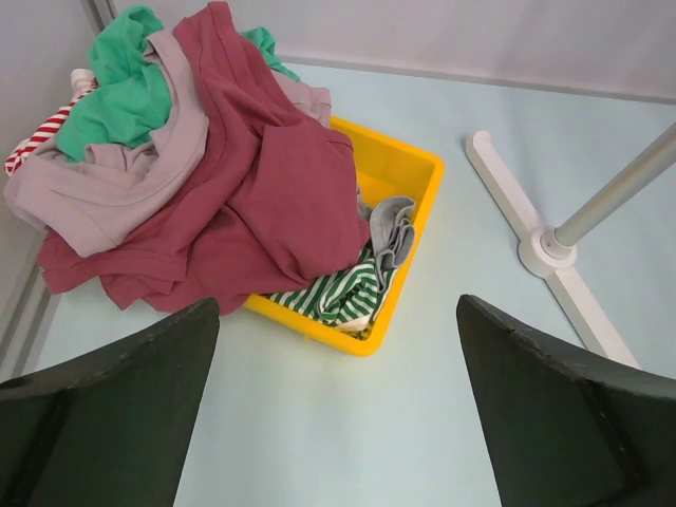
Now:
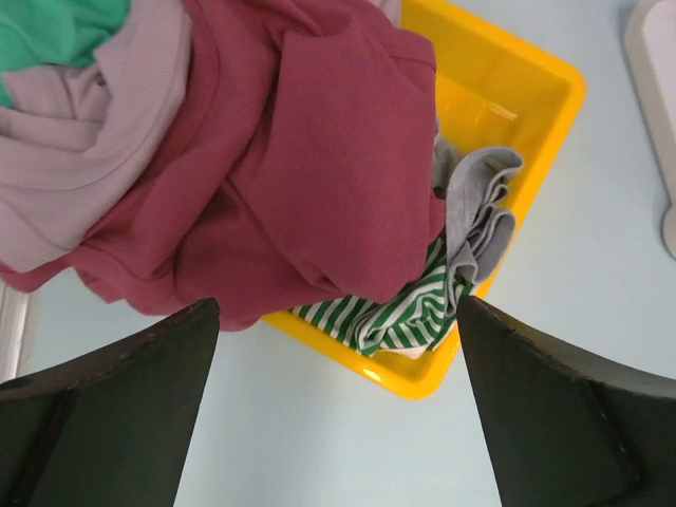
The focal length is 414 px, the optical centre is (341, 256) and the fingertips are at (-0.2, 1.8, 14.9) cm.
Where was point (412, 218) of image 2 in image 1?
[348, 221]
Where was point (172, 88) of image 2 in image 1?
[197, 149]
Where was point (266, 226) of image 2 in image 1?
[254, 226]
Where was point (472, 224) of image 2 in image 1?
[388, 239]
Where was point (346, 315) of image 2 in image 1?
[309, 298]
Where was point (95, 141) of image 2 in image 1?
[140, 182]
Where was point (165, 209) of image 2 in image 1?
[188, 215]
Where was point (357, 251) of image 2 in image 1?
[315, 239]
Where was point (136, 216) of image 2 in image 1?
[165, 224]
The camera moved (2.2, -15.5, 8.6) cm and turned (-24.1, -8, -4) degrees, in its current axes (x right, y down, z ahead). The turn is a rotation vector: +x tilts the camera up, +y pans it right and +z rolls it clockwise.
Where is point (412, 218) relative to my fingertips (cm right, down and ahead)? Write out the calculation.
In image 1: (348, 221)
Lens distortion: small
Without the rotation = (348, 221) rotated by (24.1, 8, 4) degrees = (422, 28)
Disparity in y = 28 − 218 = -190 px
Pixels from centre = 28 − 256 = -228 px
Depth = (focal length × move down − pixels from centre × move ahead) ÷ disparity = (414 × (-15.5) − (-228) × 8.6) ÷ (-190) = (-6417 − (-1960.8)) ÷ (-190) = -4456.2 ÷ (-190) = 23.5 cm
Right of the camera = (x − centre x) × depth ÷ focal length = (412 − 341) × 23.5 ÷ 414 = 4.0 cm
Down from the camera = (y − centre y) × depth ÷ focal length = (218 − 256) × 23.5 ÷ 414 = -2.2 cm
From the fingertips = (right, down, depth) − fingertips = (4.0, -2.2, 23.5) − (-0.2, 1.8, 14.9) = (4.2, -4.0, 8.6) cm
Between the fingers? no
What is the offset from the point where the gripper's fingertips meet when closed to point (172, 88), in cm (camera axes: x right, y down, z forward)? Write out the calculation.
In image 1: (197, 149)
Lens distortion: small
Without the rotation = (197, 149) rotated by (24.1, 8, 4) degrees = (250, -75)
Disparity in y = -75 − 88 = -163 px
Pixels from centre = -75 − 256 = -331 px
Depth = (focal length × move down − pixels from centre × move ahead) ÷ disparity = (414 × (-15.5) − (-331) × 8.6) ÷ (-163) = (-6417 − (-2846.6)) ÷ (-163) = -3570.4 ÷ (-163) = 21.9 cm
Right of the camera = (x − centre x) × depth ÷ focal length = (172 − 341) × 21.9 ÷ 414 = -8.9 cm
Down from the camera = (y − centre y) × depth ÷ focal length = (88 − 256) × 21.9 ÷ 414 = -8.9 cm
From the fingertips = (right, down, depth) − fingertips = (-8.9, -8.9, 21.9) − (-0.2, 1.8, 14.9) = (-8.7, -10.7, 7.0) cm
Between the fingers? no
